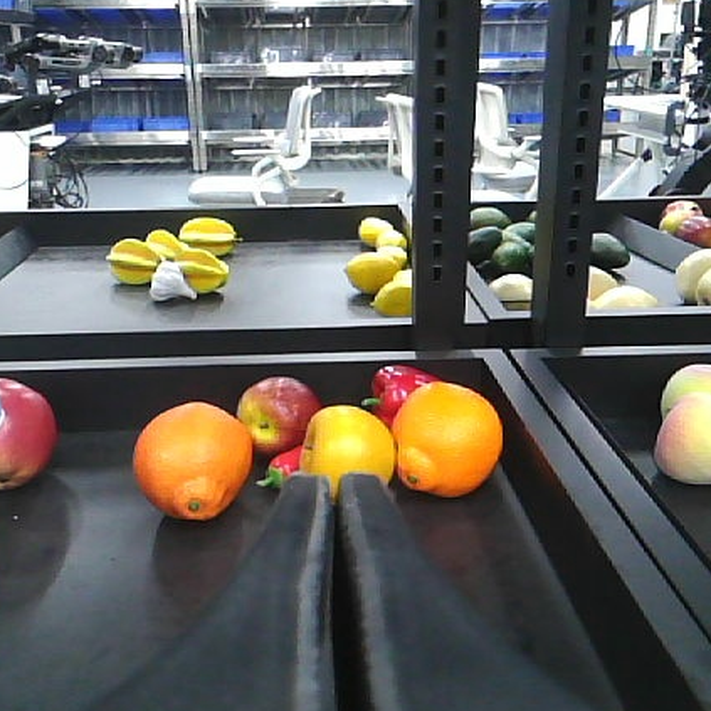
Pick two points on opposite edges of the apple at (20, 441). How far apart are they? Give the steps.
Real span ≈ 8.7 cm
Endpoints: (20, 487), (22, 384)
Span in pixels = √((22 - 20)² + (487 - 384)²) = 103 px
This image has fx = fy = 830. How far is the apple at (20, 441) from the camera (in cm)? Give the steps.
Depth = focal length × real span / span in pixels = 830 × 8.7 / 103 = 70.1 cm
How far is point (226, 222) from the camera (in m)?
1.567
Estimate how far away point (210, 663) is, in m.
0.071
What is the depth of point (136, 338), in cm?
91.4
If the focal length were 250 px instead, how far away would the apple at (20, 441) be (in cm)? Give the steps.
Depth = focal length × real span / span in pixels = 250 × 8.7 / 103 = 21.1 cm
